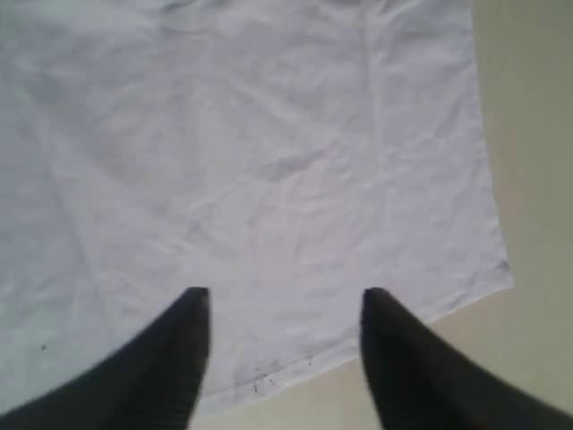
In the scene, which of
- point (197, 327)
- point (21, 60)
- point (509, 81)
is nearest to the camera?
point (197, 327)

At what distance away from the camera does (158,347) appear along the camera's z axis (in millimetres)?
85

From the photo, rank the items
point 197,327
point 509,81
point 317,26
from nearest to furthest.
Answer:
point 197,327, point 317,26, point 509,81

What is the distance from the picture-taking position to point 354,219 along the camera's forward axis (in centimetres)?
36.5

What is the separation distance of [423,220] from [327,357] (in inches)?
5.68

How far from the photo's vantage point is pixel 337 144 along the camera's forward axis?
35.0 centimetres

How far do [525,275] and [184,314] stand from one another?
43.1 cm

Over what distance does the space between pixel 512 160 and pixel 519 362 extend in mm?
207

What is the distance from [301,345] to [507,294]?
0.22 meters

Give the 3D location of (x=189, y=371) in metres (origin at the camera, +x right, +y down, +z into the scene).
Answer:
(-0.022, 0.039, 0.100)

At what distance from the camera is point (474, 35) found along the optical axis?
0.38m

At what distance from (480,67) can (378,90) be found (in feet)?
0.34

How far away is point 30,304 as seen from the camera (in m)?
0.29

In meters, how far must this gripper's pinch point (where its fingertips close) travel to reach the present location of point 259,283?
0.23

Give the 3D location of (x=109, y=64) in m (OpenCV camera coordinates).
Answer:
(-0.113, -0.086, 0.286)

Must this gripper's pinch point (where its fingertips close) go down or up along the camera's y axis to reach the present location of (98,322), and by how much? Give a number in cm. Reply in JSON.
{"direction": "down", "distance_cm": 5.4}

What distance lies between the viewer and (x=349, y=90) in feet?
1.14

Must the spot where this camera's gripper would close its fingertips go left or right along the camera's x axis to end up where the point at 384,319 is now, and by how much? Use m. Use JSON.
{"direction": "right", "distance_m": 0.023}

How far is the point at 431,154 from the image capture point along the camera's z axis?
382 mm

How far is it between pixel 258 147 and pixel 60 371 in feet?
0.68

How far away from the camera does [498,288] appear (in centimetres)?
42.9

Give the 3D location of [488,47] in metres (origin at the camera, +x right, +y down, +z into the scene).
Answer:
(0.176, -0.131, 0.386)

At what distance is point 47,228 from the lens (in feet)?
0.95

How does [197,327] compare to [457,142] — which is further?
[457,142]

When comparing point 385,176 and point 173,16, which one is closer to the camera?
point 173,16

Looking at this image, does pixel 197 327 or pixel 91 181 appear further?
pixel 91 181

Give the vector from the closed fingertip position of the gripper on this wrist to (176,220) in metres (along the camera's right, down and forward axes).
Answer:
(-0.077, -0.016, 0.197)
